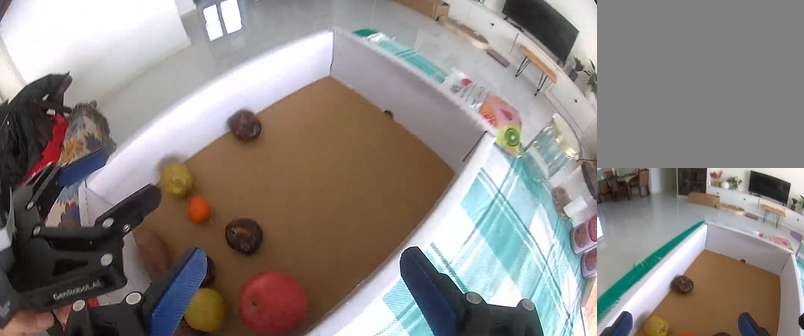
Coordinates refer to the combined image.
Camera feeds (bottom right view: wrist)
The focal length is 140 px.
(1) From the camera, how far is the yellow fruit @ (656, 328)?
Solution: 20.6 centimeters
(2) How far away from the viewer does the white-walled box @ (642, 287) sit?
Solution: 20.8 centimeters
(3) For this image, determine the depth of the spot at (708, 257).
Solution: 44.0 centimeters
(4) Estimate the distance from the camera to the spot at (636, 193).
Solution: 370.0 centimeters
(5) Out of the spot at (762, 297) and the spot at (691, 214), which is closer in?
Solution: The spot at (762, 297)
